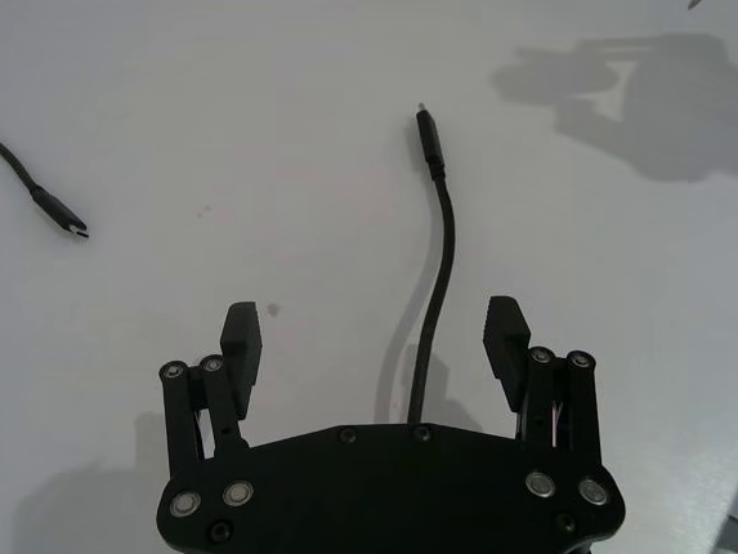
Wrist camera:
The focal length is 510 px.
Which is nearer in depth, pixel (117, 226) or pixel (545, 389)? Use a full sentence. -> From the camera's viewpoint, the closer of pixel (117, 226) and pixel (545, 389) is pixel (545, 389).
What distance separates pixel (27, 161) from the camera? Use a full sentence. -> The photo places pixel (27, 161) at a depth of 0.265 m.
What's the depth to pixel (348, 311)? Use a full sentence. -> The camera's distance to pixel (348, 311) comes out to 0.224 m.
